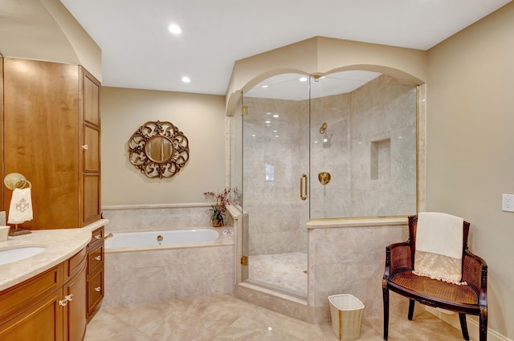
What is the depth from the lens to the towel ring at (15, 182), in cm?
177.1
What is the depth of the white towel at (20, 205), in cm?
169.8
